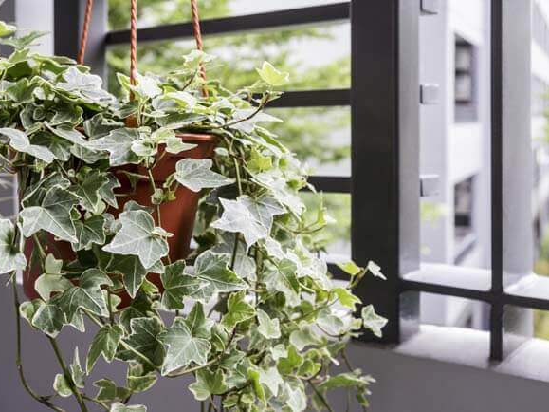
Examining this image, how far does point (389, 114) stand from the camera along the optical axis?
88cm

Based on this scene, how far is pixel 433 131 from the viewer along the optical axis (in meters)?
6.59

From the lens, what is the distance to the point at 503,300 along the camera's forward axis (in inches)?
32.4

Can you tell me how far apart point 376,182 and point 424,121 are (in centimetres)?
554

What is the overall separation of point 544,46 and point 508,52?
17508 mm

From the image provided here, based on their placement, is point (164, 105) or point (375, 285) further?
point (375, 285)

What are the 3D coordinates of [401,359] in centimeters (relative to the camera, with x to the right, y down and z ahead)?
(17, 21, 88)

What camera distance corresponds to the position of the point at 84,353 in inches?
45.6

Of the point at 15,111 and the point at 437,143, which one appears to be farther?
the point at 437,143

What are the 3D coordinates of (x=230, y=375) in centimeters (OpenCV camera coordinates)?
(-4, 17, 64)

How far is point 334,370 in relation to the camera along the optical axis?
93cm

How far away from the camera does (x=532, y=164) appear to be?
88 centimetres

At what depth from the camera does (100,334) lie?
58 centimetres

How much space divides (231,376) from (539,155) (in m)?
14.2

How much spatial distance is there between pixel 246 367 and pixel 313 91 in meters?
0.50

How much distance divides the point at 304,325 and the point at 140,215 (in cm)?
28

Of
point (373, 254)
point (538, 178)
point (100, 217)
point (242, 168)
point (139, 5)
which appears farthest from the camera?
point (538, 178)

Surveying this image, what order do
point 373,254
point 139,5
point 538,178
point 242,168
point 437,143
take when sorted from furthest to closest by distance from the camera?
point 538,178, point 437,143, point 139,5, point 373,254, point 242,168

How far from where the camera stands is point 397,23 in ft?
2.89

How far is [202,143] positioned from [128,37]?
711 mm

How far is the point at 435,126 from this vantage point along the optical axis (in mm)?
6578

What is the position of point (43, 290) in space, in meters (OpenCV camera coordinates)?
(-0.20, 0.07, 0.57)
